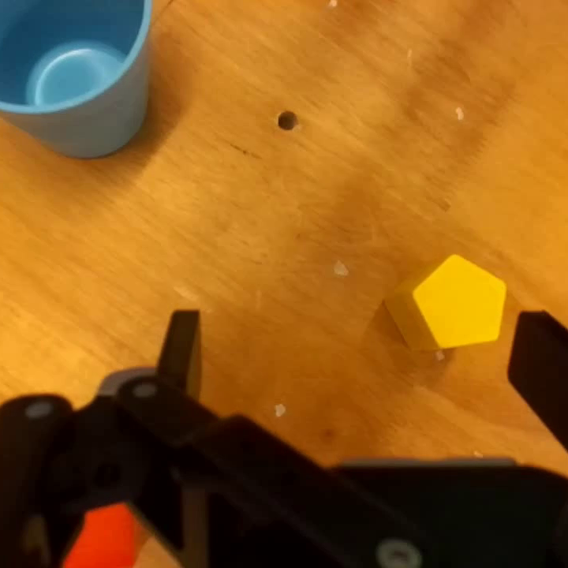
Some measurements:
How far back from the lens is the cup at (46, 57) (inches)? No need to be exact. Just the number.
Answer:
11
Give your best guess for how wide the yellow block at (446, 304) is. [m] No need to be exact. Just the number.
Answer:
0.04
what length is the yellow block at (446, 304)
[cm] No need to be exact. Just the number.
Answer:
5
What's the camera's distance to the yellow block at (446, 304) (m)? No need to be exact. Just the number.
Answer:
0.25
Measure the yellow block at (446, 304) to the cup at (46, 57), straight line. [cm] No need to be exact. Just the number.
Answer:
22
